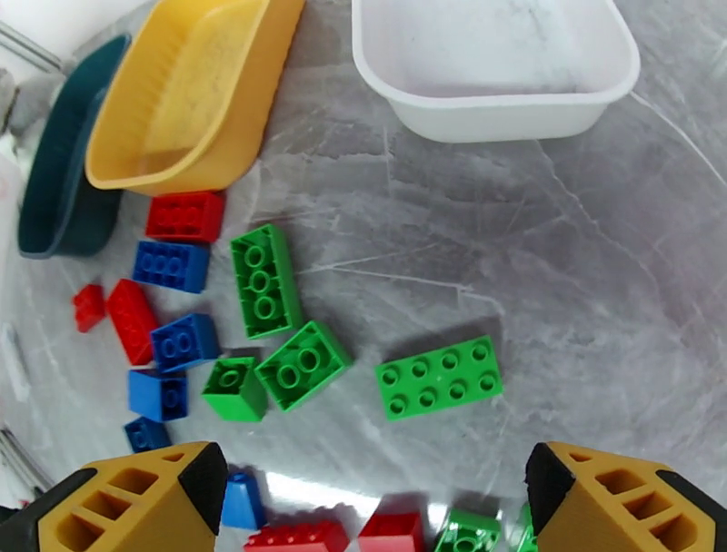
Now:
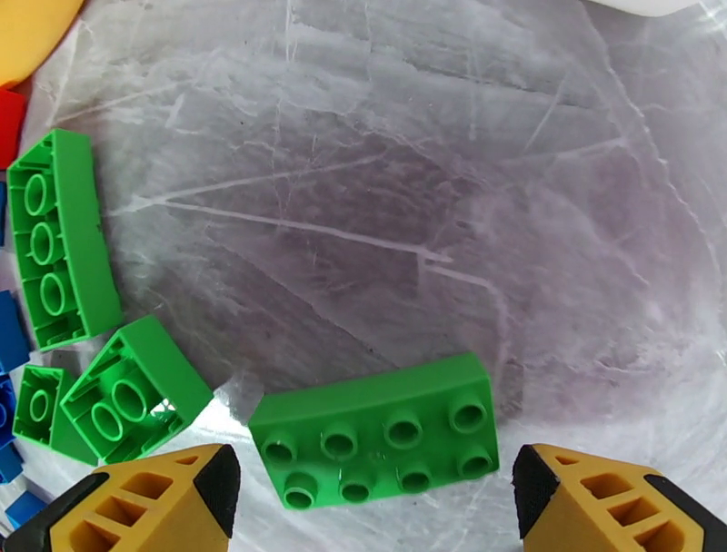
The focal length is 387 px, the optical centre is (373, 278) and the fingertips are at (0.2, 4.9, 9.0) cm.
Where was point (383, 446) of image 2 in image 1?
[439, 370]
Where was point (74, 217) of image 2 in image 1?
[284, 269]
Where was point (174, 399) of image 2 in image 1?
[338, 356]
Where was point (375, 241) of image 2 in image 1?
[436, 283]
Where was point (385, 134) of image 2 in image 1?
[438, 233]
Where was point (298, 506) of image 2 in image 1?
[397, 412]
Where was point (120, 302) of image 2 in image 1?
[302, 317]
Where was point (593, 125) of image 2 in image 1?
[545, 211]
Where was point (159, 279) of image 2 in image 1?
[326, 306]
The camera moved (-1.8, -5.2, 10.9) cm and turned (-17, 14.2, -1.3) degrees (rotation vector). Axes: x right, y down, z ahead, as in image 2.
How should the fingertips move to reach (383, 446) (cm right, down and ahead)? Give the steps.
Same point in image 1: (439, 370)
Lens distortion: small
Without the rotation = (439, 370) rotated by (17, -14.2, 1.3) degrees = (341, 253)
Shift in y = 253 - 446 = -193 px
Pixels from centre = 253 - 278 = -25 px
Depth = (focal length * move down - pixels from centre * move ahead) / shift = (387 * (-5.2) - (-25) * 10.9) / (-193) = (-2012.4 - (-272.5)) / (-193) = -1739.9 / (-193) = 9.0 cm
Right of the camera ≈ 0.2 cm
Down from the camera ≈ 4.2 cm
From the fingertips = (right, down, depth) - fingertips = (0.2, 4.2, 9.0) - (0.2, 4.9, 9.0) = (0.0, -0.7, 0.0) cm
Between the fingers? yes
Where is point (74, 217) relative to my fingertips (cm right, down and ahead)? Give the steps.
Same point in image 1: (284, 269)
Lens distortion: too large to triangulate
Depth ≈ 8.3 cm
Right of the camera ≈ -8.7 cm
Down from the camera ≈ -1.8 cm
From the fingertips = (right, down, depth) - fingertips = (-8.7, -1.8, 8.3) - (0.2, 4.9, 9.0) = (-8.9, -6.7, -0.7) cm
Between the fingers? no
